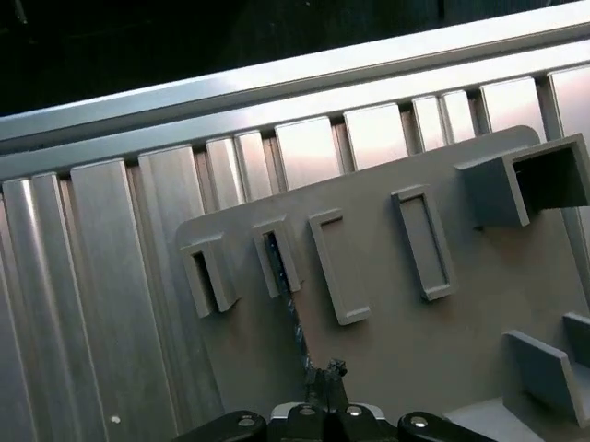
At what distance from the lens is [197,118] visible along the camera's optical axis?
0.205 meters

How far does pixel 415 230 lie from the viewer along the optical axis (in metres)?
0.191

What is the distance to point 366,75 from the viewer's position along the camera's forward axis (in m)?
0.207

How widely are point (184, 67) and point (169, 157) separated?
3.146 feet

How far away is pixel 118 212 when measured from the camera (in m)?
0.205

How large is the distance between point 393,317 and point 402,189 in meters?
0.070

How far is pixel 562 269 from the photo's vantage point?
200mm

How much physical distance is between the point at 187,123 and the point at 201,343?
124mm

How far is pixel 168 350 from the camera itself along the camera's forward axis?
20.5 centimetres

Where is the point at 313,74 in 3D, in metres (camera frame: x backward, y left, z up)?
(-0.203, -0.011, 0.085)

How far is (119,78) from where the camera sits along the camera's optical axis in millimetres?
1034

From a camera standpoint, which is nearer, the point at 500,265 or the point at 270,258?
the point at 270,258

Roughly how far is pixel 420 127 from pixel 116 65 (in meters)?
1.089

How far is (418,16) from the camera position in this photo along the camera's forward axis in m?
1.046

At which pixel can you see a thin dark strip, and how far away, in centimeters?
[283,281], 17.8 centimeters

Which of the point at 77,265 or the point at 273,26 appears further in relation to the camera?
the point at 273,26

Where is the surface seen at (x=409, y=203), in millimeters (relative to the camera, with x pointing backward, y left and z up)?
(-191, -61, 12)

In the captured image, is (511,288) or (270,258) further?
(511,288)
